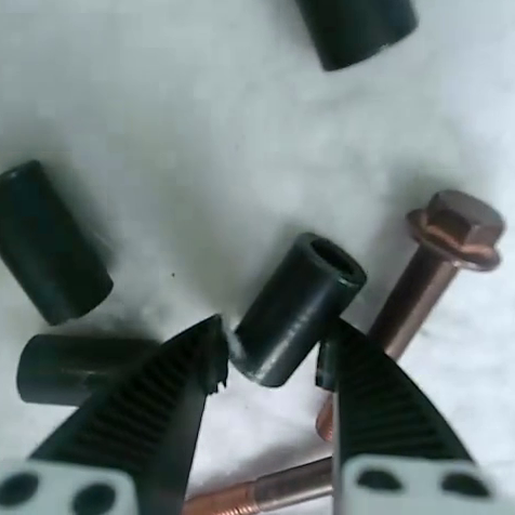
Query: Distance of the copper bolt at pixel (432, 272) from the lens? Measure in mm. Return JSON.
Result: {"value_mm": 116}
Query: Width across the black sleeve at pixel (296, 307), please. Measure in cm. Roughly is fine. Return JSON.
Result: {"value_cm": 2}
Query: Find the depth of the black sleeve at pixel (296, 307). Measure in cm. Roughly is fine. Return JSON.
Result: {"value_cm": 12}
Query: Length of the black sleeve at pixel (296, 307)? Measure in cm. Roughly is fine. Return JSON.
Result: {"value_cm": 4}
